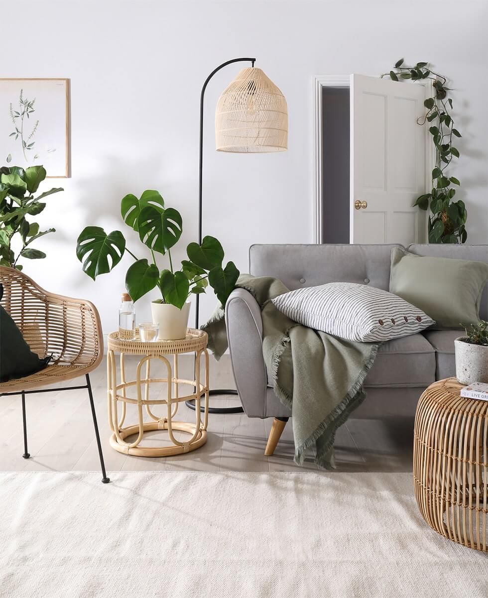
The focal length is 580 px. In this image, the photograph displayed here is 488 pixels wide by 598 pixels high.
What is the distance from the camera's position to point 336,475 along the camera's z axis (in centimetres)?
216

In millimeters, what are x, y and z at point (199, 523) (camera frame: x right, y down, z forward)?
(-137, 690, 1796)

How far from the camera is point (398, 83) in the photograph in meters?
4.19

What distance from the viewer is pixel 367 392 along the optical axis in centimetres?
228

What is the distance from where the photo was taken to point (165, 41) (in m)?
4.28

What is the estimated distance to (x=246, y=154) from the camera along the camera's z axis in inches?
171

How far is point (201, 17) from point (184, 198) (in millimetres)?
1317

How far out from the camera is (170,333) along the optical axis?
2354mm

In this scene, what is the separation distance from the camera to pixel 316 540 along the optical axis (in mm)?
1697

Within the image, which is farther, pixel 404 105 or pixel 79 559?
pixel 404 105

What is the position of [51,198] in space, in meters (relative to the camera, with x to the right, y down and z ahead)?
(-1.44, -0.75, 4.36)

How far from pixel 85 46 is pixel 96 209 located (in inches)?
46.5

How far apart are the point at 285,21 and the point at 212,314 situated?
2.69 m

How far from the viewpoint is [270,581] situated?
4.92ft

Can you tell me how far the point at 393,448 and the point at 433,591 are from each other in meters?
1.00

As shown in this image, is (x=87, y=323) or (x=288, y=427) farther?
(x=288, y=427)

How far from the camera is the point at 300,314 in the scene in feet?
8.02

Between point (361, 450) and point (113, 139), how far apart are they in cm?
301

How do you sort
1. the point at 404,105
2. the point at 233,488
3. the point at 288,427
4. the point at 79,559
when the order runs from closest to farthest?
1. the point at 79,559
2. the point at 233,488
3. the point at 288,427
4. the point at 404,105

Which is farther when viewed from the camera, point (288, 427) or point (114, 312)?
point (114, 312)

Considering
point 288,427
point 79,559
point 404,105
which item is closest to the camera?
point 79,559

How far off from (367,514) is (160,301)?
1156 mm

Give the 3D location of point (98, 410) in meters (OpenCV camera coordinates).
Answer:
(-0.76, 0.58, 3.07)
